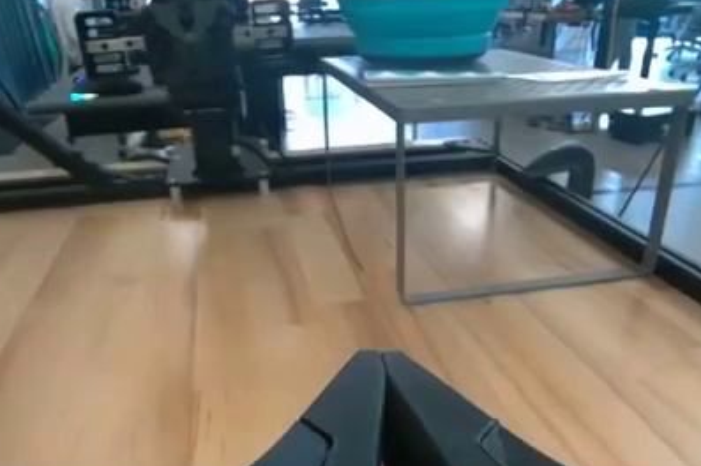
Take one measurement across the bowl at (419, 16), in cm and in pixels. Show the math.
True size ≈ 13.8 cm
Edge pixels: (348, 22), (496, 17)
Apparent size = √((496 - 348)² + (22 - 17)²) = 148 px
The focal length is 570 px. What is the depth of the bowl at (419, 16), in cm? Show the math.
Distance from the camera = focal length × true size / apparent size = 570 × 13.8 / 148 = 53.1 cm
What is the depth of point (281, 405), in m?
0.350
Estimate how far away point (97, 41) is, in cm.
50.1
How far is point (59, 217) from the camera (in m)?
0.654
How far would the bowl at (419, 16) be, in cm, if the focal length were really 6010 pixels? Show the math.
Distance from the camera = focal length × true size / apparent size = 6010 × 13.8 / 148 = 560.4 cm
